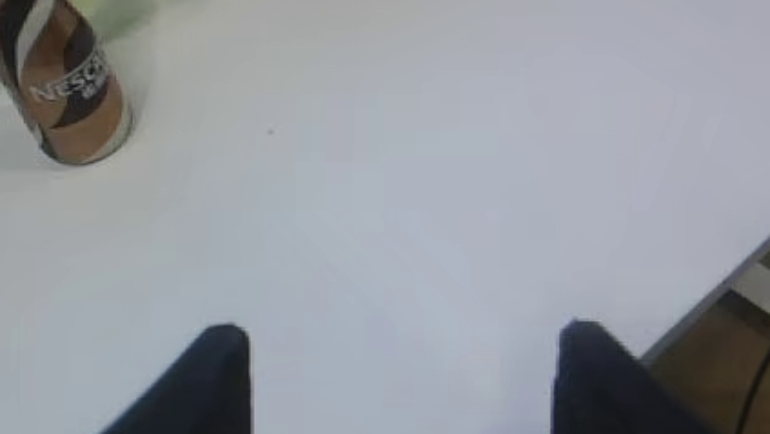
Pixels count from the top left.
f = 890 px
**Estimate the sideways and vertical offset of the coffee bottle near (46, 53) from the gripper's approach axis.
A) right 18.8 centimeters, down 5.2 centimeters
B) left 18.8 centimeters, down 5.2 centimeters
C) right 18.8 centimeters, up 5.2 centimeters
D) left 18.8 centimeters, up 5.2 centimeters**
B

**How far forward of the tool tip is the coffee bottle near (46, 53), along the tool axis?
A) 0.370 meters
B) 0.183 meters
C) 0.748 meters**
A

